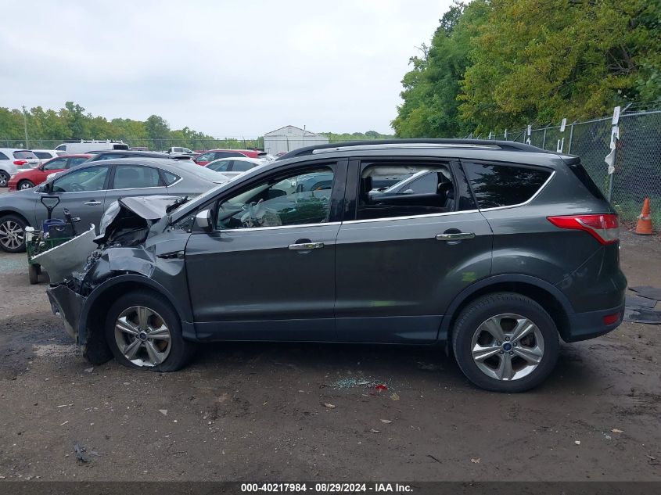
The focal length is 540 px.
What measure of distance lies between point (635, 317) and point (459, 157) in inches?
127

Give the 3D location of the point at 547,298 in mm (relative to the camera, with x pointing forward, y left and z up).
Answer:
(4086, -1657, -387)

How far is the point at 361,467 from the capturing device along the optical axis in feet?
10.6

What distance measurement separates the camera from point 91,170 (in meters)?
9.14

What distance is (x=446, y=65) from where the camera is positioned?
35875 mm

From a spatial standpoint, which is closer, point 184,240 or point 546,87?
point 184,240

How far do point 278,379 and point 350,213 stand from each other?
4.94 feet

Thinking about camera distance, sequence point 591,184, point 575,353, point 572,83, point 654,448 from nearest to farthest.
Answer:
point 654,448 < point 591,184 < point 575,353 < point 572,83

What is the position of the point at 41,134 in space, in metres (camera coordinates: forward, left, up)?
(66.06, 35.65, 13.97)

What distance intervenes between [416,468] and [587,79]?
14917 mm

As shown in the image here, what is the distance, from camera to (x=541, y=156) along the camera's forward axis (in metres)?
4.12

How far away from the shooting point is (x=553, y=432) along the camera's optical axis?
141 inches

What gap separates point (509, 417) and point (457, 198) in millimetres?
1637

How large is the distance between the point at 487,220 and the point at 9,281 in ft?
22.7

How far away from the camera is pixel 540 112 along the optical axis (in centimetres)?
1966

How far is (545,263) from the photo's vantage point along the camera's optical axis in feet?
12.8

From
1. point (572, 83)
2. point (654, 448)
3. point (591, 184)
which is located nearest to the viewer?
point (654, 448)

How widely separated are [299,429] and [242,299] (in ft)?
3.79

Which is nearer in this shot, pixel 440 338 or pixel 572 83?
pixel 440 338

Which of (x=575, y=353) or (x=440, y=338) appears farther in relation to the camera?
(x=575, y=353)

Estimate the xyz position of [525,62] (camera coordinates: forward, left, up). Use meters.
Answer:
(17.64, -6.41, 6.10)

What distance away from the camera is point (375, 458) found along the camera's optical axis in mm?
3324

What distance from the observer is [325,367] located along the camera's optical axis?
4672 millimetres
